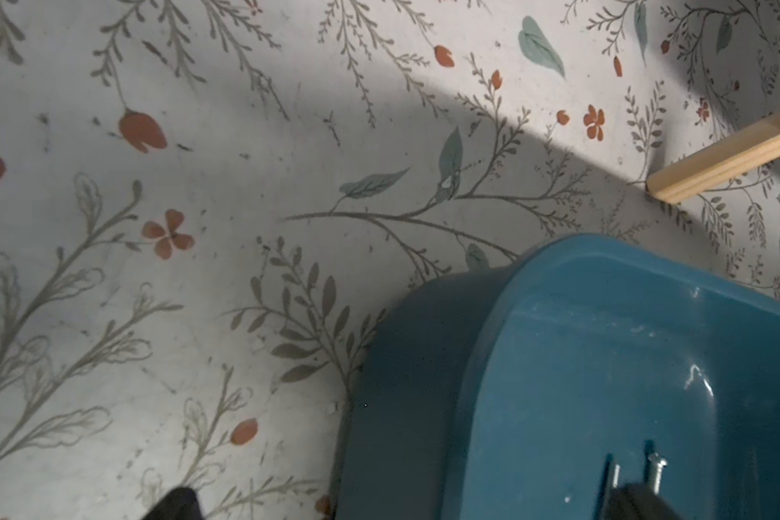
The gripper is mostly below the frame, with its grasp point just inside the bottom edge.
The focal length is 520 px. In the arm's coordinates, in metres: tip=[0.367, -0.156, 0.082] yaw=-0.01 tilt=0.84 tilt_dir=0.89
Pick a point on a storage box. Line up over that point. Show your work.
Storage box: at (666, 363)
Where the gripper would land: (272, 438)
Error right in the picture ≈ 0.191 m
Error up in the picture ≈ 0.008 m
Picture right, in the arm's axes = (cos(yaw), sin(yaw)) = (cos(-0.01), sin(-0.01)) = (1.000, -0.010)
Picture up, in the arm's axes = (-sin(yaw), cos(yaw)) = (0.010, 1.000)
Move = error right · picture right + error up · picture up = 0.191 · (1.000, -0.010) + 0.008 · (0.010, 1.000) = (0.191, 0.006) m
Target = tip + move = (0.367, -0.156) + (0.191, 0.006) = (0.558, -0.150) m
Distance to move = √(0.191² + 0.006²) = 0.191 m
Lined up already (within 0.02 m)? 0.191 ≥ 0.02, so no
